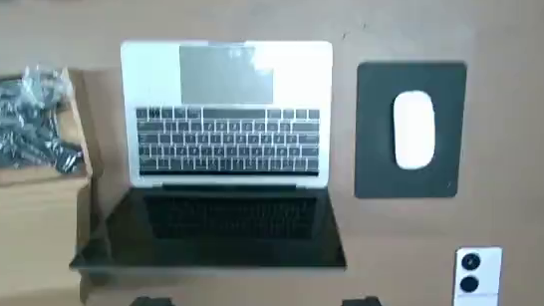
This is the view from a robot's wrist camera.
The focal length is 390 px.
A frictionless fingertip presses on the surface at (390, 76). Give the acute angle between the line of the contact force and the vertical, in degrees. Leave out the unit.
0
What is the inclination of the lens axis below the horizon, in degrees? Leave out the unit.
83
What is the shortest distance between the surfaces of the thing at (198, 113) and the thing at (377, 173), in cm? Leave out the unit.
3.8
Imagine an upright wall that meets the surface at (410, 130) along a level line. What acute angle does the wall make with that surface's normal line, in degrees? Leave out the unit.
4
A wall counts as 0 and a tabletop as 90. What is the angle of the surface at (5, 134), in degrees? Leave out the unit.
75
